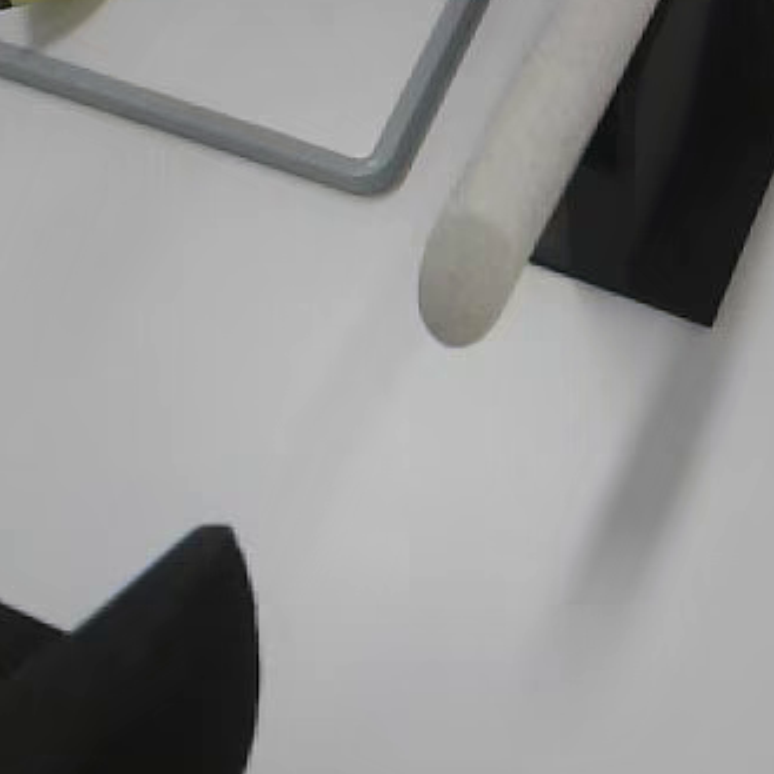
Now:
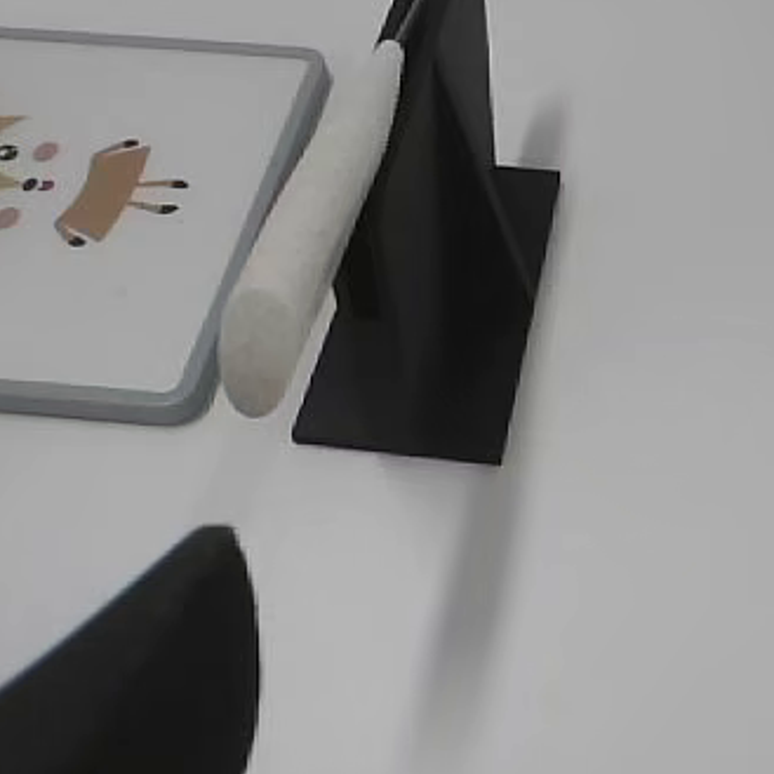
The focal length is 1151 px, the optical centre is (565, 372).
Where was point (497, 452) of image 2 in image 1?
[711, 310]
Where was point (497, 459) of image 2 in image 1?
[709, 319]
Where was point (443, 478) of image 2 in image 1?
[644, 330]
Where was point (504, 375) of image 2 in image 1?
[738, 216]
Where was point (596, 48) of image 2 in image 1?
out of view
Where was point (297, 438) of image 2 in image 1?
hidden
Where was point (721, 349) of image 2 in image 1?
out of view
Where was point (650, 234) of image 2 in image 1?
out of view
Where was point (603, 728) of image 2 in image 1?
[762, 664]
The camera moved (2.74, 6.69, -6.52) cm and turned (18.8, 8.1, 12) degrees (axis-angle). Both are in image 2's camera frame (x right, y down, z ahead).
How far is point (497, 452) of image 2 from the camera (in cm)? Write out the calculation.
Match in image 1: (711, 310)
Lens distortion: small
Without the rotation = (711, 310) rotated by (-18.8, -8.1, -12) degrees = (573, 680)
Disparity in y = 680 - 452 = 228 px
Pixels from centre = 680 - 372 = 308 px
Depth = (focal length * move down - pixels from centre * move ahead) / disparity = (1151 * 6.69 - 308 * (-6.52)) / 228 = (7700.19 - (-2008.16)) / 228 = 9708.35 / 228 = 42.6 cm
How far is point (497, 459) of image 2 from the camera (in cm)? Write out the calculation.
Match in image 1: (709, 319)
Lens distortion: small
Without the rotation = (709, 319) rotated by (-18.8, -8.1, -12) degrees = (574, 689)
Disparity in y = 689 - 459 = 230 px
Pixels from centre = 689 - 372 = 317 px
Depth = (focal length * move down - pixels from centre * move ahead) / disparity = (1151 * 6.69 - 317 * (-6.52)) / 230 = (7700.19 - (-2066.84)) / 230 = 9767.03 / 230 = 42.5 cm
